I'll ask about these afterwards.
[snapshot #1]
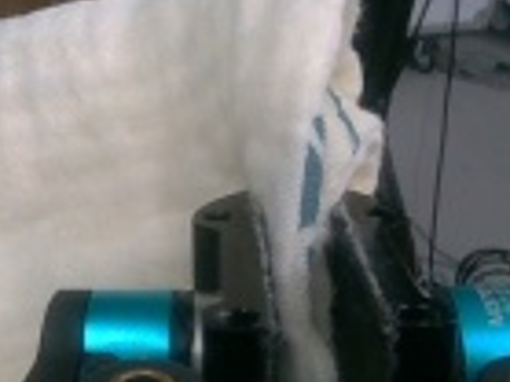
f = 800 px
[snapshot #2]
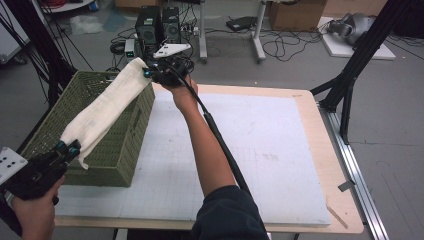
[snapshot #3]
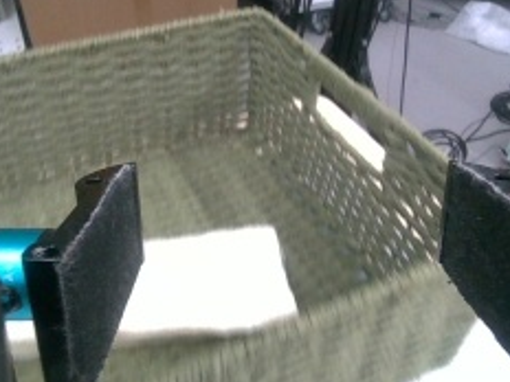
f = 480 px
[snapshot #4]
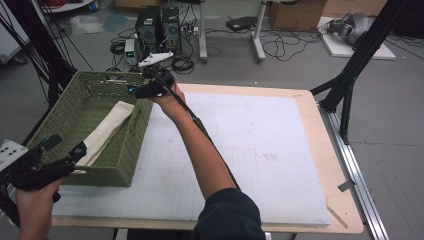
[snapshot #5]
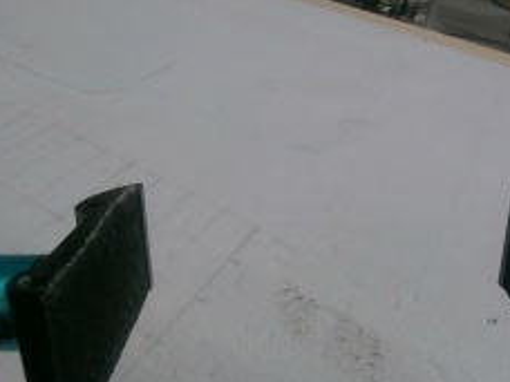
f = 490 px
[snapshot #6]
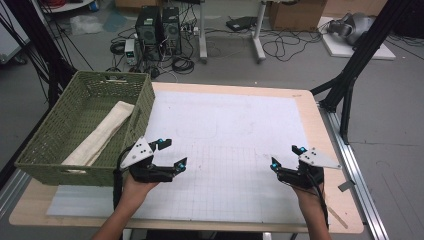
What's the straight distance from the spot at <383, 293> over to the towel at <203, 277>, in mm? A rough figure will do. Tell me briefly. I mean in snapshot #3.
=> Close to 136 mm.
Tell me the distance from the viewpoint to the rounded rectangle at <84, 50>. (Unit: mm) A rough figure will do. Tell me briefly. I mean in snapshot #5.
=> That's 346 mm.
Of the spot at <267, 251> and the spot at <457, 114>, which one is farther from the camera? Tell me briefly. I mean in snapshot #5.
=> The more distant is the spot at <457, 114>.
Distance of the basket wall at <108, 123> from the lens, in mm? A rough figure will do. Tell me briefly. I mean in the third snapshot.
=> It's 376 mm away.
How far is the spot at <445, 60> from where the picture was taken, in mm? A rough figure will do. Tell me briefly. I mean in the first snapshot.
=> Around 2407 mm.
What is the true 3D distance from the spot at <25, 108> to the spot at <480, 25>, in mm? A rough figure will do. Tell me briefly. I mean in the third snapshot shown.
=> Roughly 2283 mm.
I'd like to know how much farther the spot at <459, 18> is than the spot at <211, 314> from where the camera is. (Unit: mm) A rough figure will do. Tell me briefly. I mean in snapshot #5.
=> Just about 2008 mm.
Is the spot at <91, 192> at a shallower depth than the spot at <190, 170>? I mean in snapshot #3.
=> Yep
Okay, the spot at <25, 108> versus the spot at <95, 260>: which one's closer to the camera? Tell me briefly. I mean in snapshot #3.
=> The spot at <95, 260>, by the look of it.
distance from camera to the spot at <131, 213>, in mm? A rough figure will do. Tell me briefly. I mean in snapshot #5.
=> About 97 mm.
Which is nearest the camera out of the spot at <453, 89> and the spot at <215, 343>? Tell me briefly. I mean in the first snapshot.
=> The spot at <215, 343>, it seems.
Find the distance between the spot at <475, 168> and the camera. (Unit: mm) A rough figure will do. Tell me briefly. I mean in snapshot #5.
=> Somewhere near 272 mm.
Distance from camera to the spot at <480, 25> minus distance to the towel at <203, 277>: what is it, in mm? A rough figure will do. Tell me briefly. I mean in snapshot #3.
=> Just about 1861 mm.
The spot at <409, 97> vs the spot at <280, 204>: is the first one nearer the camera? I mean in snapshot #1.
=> Nope
